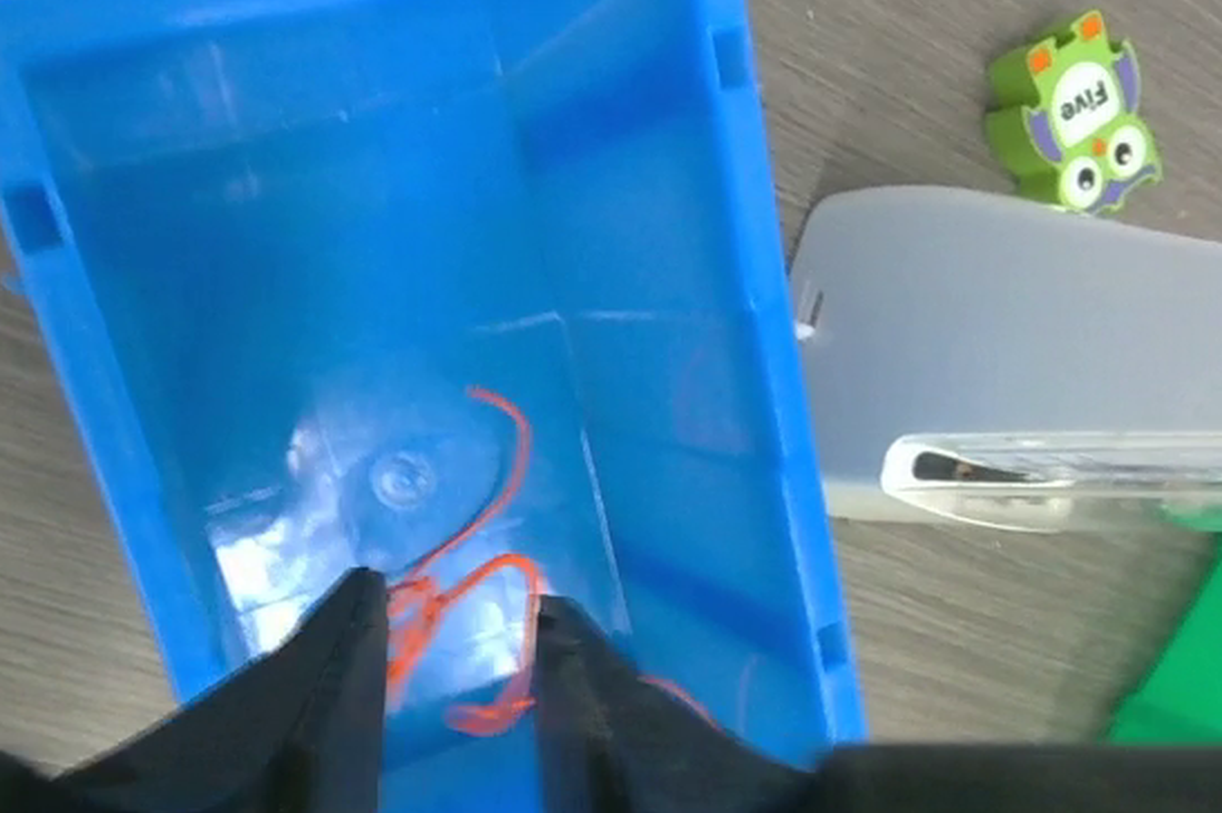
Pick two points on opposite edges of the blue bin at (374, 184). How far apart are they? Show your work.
Physical size: about 14.8 cm
Opposite edges: (82, 428), (790, 312)
Size in the image = sqrt((790 - 82)^2 + (428 - 312)^2) = 717 px
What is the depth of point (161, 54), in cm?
18.1
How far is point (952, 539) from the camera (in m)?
0.380
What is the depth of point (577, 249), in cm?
28.1
